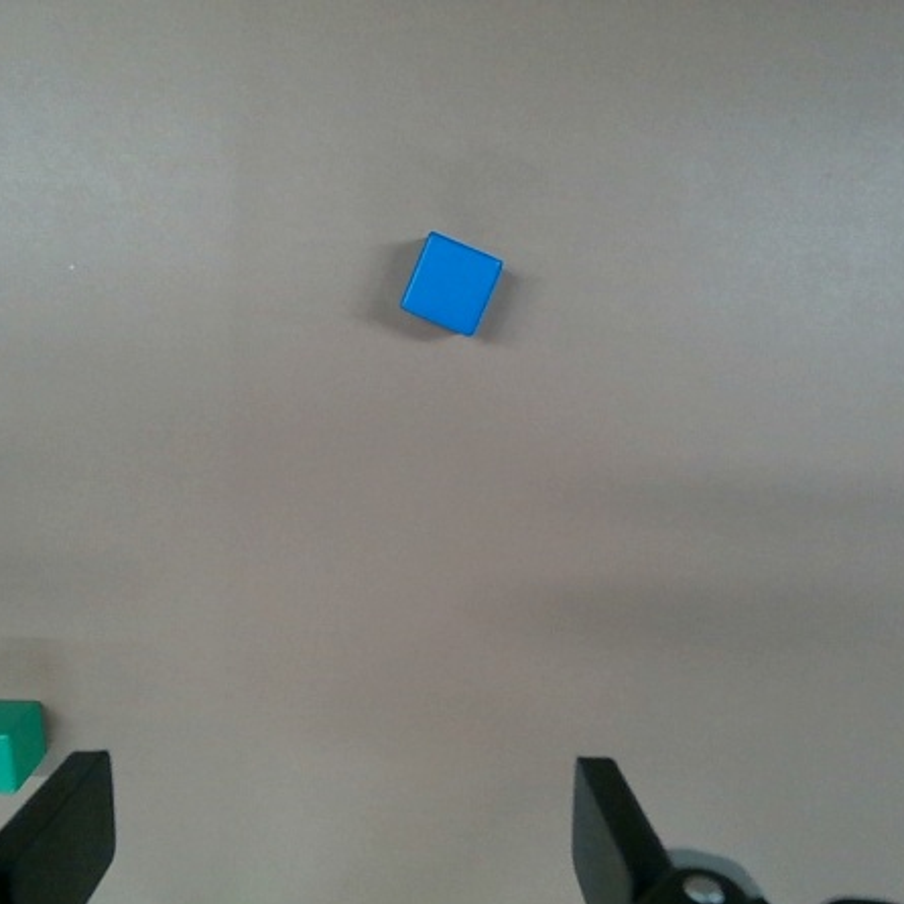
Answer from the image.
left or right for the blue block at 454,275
Right
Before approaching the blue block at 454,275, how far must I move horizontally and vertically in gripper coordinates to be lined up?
Right by 4.5 cm / up by 15.4 cm
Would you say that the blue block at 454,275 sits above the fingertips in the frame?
Yes
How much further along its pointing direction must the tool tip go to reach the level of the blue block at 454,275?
33.9 cm
